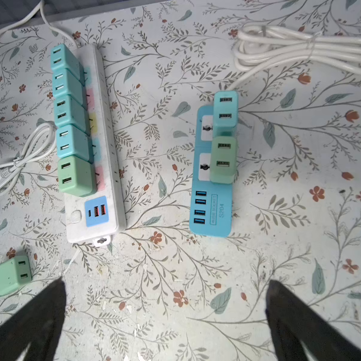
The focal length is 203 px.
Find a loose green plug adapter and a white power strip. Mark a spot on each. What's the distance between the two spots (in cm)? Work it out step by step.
Loose green plug adapter: pixel (10, 274), depth: about 30.1 cm
White power strip: pixel (107, 175), depth: about 28.5 cm
Gap across the image: about 20.2 cm
Depth gap = 30.1 - 28.5 = 1.6 cm
Total distance = sqrt(gap across the image^2 + depth gap^2) = sqrt(20.2^2 + 1.6^2) = 20.3 cm
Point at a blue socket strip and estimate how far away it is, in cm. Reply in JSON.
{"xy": [212, 215], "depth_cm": 24.0}
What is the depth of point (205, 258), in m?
0.260
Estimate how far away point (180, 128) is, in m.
0.308
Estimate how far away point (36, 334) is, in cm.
7.1
